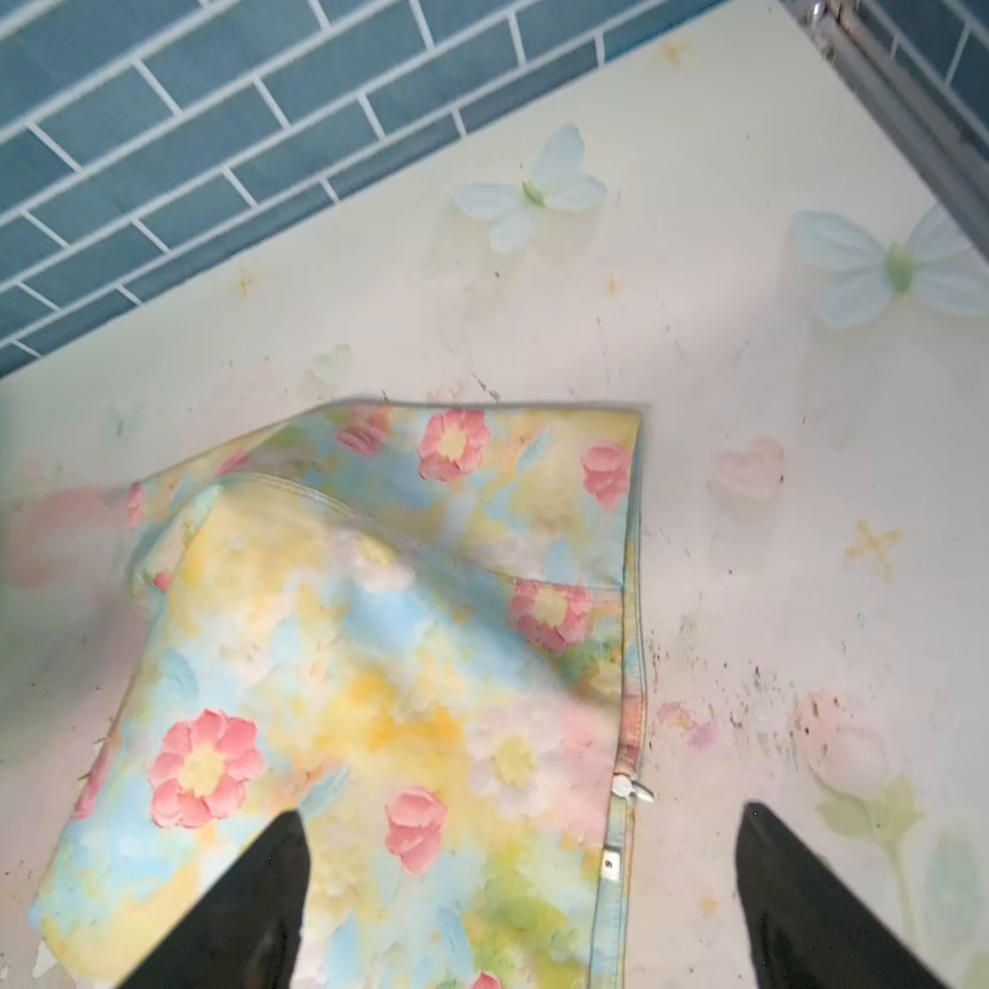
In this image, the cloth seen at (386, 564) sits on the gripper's left.
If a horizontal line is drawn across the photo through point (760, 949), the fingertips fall above it.
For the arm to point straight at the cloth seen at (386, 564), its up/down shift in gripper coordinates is 2.1 inches down.
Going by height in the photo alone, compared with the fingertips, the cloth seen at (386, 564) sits higher.
